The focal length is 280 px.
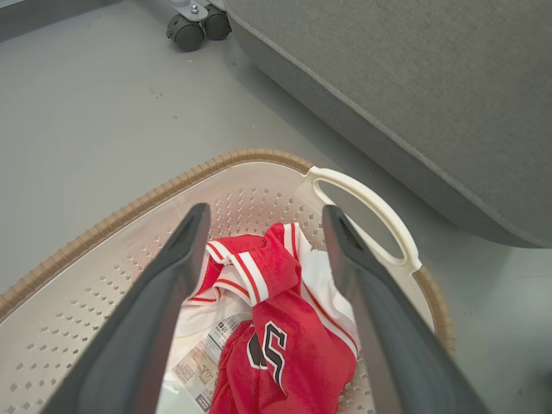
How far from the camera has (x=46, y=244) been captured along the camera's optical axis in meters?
0.31

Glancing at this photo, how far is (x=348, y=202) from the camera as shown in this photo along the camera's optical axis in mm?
419

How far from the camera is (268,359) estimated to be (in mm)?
255

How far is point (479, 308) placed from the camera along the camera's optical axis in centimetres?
39.8

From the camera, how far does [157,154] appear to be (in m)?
0.40

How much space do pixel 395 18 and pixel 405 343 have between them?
0.953 ft

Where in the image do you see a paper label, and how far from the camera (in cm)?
(203, 359), 29.4 cm

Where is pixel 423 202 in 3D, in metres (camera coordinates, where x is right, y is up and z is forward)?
(0.230, 0.007, 0.452)

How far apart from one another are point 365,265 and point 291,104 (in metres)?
0.46

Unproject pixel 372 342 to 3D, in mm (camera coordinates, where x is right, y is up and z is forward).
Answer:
(22, -32, 67)

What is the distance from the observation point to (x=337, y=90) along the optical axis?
33.9 cm

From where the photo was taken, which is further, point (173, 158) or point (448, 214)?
point (173, 158)

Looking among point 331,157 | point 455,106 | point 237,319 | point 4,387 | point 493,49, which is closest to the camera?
point 4,387

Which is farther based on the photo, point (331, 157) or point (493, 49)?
point (331, 157)

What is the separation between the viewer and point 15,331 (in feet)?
0.52

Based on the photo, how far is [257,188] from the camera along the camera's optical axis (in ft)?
0.84

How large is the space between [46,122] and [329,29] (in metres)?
0.41

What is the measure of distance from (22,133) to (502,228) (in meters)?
0.62
